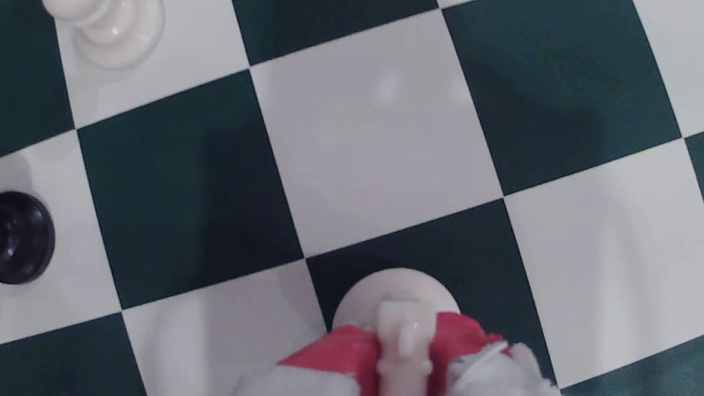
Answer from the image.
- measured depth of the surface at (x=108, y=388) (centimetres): 14
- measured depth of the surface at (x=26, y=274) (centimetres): 14
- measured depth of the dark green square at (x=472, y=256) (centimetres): 14
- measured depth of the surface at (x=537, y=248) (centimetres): 14
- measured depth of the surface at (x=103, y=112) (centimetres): 14
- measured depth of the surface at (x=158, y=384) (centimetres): 14
